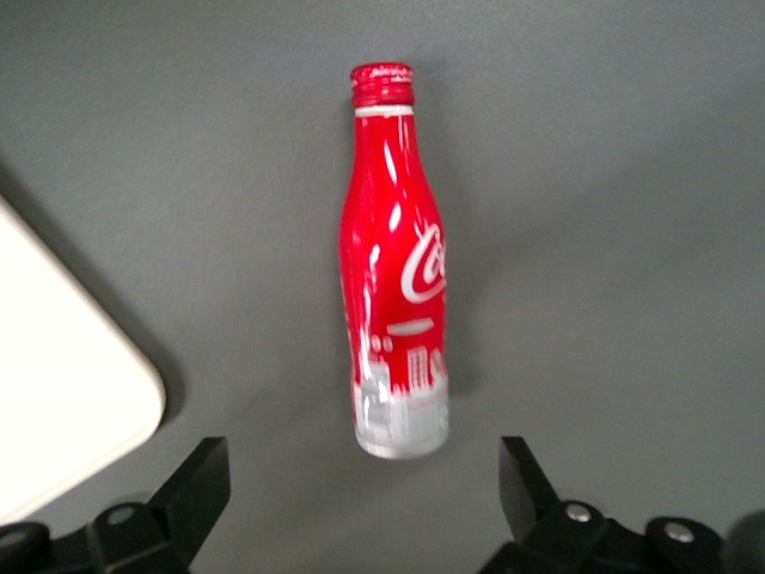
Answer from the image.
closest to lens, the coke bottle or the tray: The coke bottle.
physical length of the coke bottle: 17.6 cm.
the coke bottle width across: 4.7 cm.
